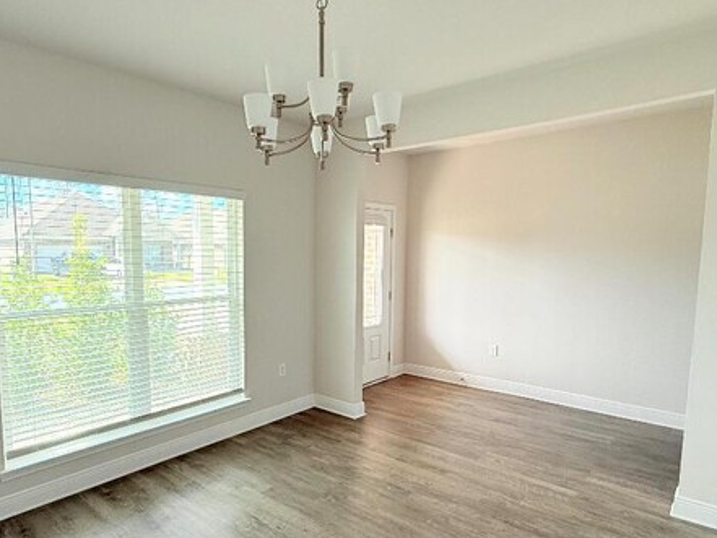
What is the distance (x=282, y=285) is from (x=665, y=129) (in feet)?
12.1

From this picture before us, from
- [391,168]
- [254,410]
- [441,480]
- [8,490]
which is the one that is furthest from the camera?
[391,168]

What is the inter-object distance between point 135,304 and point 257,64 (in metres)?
1.82

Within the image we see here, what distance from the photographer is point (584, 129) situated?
191 inches

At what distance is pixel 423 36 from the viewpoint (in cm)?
272

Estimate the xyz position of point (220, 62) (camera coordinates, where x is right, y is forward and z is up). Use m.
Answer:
(-0.90, 2.93, 1.30)

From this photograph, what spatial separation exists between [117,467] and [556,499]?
2959mm

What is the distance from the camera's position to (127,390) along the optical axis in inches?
121

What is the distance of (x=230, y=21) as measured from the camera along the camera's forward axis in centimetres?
243

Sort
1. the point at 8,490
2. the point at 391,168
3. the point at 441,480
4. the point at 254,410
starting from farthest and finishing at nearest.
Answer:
the point at 391,168 → the point at 254,410 → the point at 441,480 → the point at 8,490

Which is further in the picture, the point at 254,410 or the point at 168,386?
the point at 254,410

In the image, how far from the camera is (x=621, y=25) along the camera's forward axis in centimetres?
272

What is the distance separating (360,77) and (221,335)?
2256mm

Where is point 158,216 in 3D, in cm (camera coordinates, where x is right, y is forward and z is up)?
(-147, 323, 37)

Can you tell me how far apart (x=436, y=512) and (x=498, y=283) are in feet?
10.3

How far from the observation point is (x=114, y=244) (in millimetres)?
2973

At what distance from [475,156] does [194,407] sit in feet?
13.4

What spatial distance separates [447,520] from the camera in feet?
8.82

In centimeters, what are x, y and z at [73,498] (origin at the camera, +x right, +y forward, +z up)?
(-184, 269, -148)

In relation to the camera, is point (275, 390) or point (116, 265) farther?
point (275, 390)

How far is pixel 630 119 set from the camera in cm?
462

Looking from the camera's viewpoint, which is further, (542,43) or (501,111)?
(501,111)

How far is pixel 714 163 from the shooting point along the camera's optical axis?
286 cm
